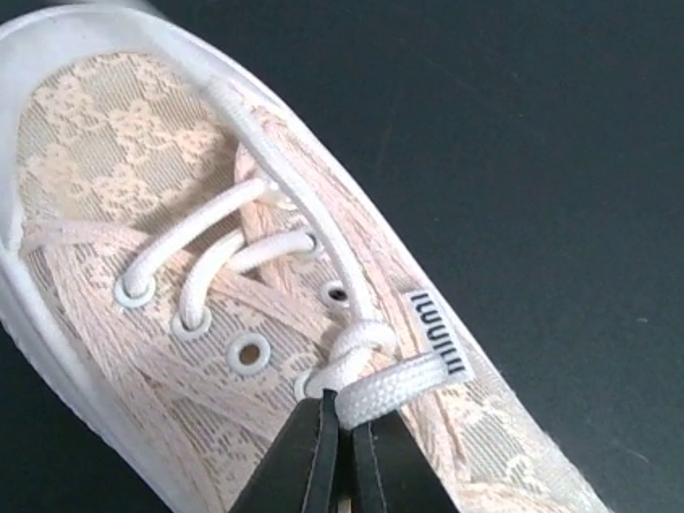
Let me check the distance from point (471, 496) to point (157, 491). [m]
approx. 0.061 metres
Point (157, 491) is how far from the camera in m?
approx. 0.129 metres
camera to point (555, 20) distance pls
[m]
approx. 0.281 metres
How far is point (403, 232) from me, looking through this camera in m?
approx. 0.218 metres
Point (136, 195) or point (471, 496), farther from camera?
point (136, 195)
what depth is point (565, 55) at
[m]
approx. 0.272 metres
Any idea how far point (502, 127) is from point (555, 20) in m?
approx. 0.073 metres
